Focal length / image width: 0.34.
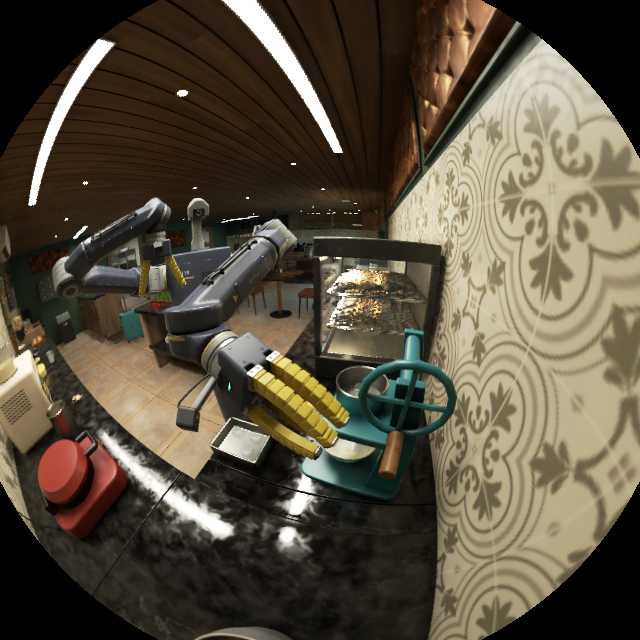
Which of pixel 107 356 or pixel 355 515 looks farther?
pixel 107 356

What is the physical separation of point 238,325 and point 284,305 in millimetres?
1229

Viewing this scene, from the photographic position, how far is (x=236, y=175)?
233.8cm

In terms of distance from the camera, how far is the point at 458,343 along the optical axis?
0.426m

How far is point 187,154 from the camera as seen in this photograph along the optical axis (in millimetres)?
1345

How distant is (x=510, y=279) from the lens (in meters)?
0.230

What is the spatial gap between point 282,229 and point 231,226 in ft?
32.424

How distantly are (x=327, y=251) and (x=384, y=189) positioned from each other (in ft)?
12.128

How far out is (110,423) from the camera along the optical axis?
440 mm

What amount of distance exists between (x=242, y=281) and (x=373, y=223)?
306.37 inches

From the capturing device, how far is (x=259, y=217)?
26.843 feet

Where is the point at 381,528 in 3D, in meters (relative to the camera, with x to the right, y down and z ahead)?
(0.126, 0.426, 0.281)

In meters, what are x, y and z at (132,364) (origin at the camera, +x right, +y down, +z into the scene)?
(-2.648, 0.628, 2.194)

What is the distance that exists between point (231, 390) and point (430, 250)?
58.8 cm

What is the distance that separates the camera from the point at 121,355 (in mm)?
2364

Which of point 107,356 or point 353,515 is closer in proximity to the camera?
point 353,515

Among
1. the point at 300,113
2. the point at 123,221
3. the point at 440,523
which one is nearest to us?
the point at 440,523

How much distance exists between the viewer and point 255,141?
1.412m

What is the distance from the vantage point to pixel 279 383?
205 mm

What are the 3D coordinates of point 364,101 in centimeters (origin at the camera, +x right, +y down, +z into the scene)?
(28.0, -137.6, 83.8)

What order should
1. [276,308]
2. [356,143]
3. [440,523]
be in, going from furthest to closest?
1. [276,308]
2. [356,143]
3. [440,523]

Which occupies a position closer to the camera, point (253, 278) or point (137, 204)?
point (253, 278)

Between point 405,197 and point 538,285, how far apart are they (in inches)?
53.58
